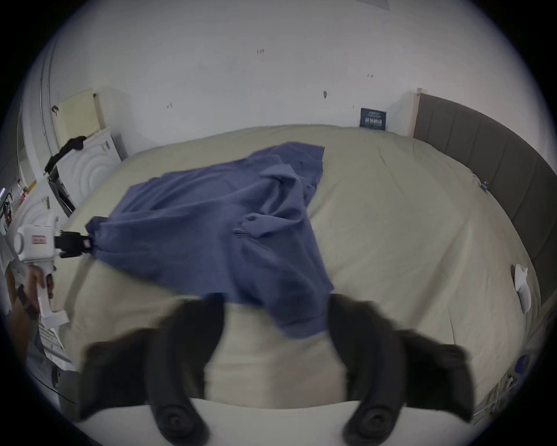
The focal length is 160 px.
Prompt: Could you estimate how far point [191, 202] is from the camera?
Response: 29.1 cm.

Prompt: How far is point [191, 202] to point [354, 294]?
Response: Roughly 31.1 cm in a straight line.

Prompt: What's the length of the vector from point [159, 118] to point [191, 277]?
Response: Approximately 122.5 cm.

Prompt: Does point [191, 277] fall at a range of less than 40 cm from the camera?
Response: yes

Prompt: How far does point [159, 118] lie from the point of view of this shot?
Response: About 79.7 cm from the camera.

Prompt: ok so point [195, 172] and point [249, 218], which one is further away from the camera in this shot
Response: Looks like point [195, 172].

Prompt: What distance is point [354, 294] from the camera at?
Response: The camera is 16.4 cm from point [354, 294].

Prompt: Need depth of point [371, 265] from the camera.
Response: It's about 18.7 cm away.

